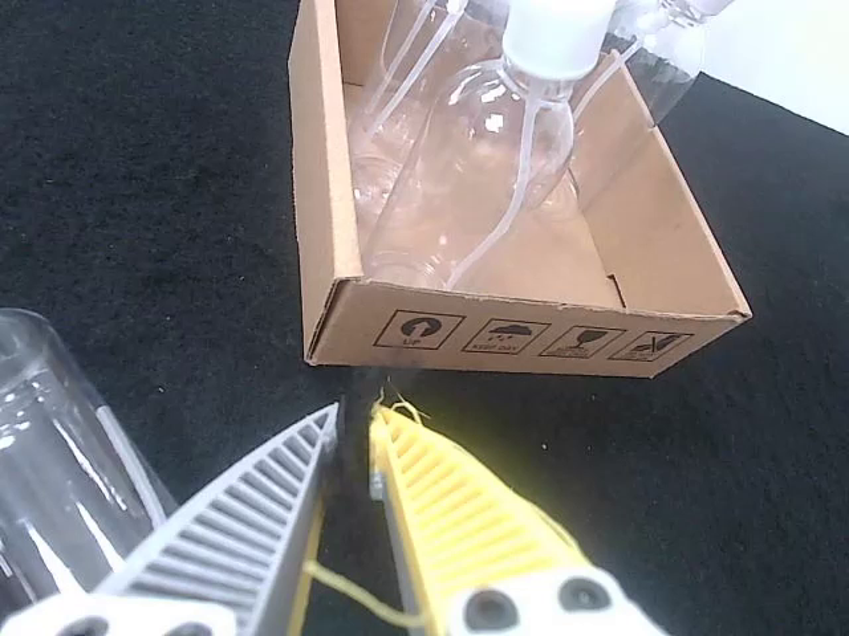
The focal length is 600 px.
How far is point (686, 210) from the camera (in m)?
0.25
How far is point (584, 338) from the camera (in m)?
0.21
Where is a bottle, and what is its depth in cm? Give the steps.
Pixel: (487, 159)
Opposite edges: (431, 110), (564, 172)
Size in pixels = sqrt((564 - 431)^2 + (172 - 110)^2) = 147 px
Actual size: about 4.3 cm
Depth = focal length * actual size / size in pixels = 600 * 4.3 / 147 = 17.6 cm
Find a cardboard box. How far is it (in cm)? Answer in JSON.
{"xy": [650, 292], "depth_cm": 26.0}
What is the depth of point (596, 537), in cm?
21.2
